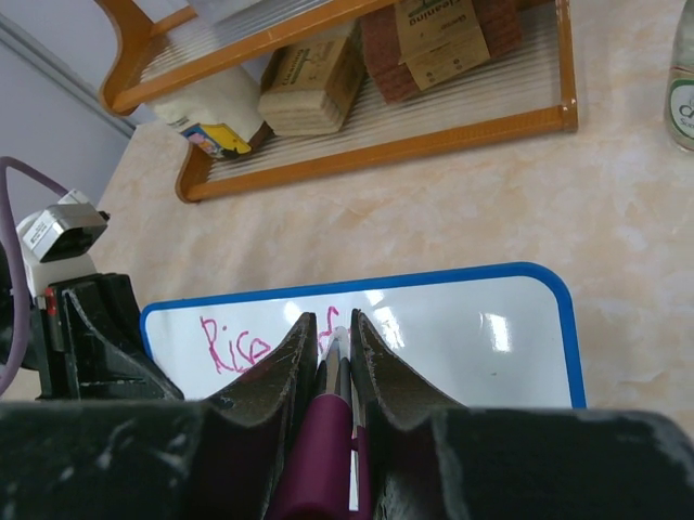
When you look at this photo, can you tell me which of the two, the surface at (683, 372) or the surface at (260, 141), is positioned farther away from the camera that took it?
The surface at (260, 141)

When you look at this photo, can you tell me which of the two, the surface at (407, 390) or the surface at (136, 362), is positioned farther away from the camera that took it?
The surface at (136, 362)

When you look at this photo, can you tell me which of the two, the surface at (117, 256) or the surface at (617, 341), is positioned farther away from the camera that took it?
The surface at (117, 256)

